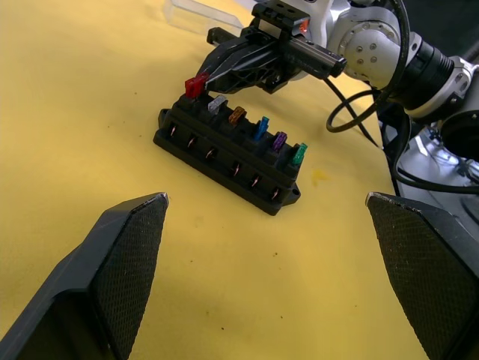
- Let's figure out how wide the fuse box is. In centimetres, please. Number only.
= 4.6
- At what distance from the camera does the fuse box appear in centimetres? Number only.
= 18.7
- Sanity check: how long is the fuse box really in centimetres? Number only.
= 9.2
